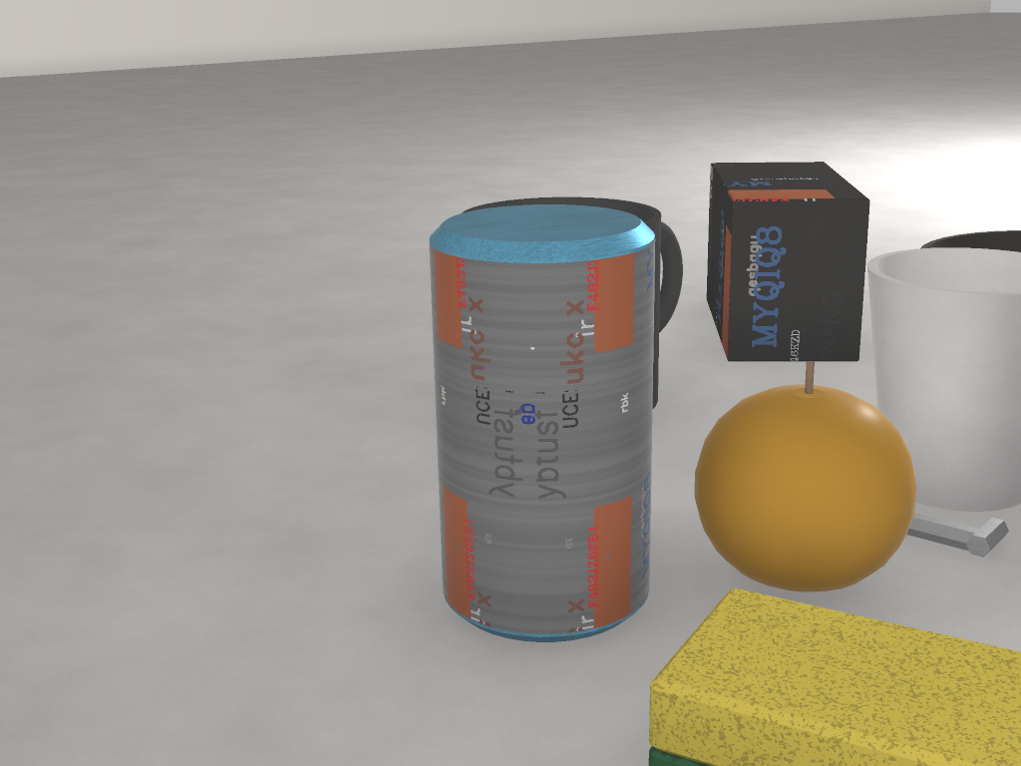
Is the distance from the camera to the can seen at (543, 416) greater than the distance to the box seen at (786, 261)? True or false?
False.
Depth estimate for the surface at (591, 309), please. No need to be exact. Answer in a sentence.
I'd estimate 35 centimetres.
how far away is the surface at (201, 176) from the camera in this shot
No need to be exact. Tell me briefly.
129 centimetres.
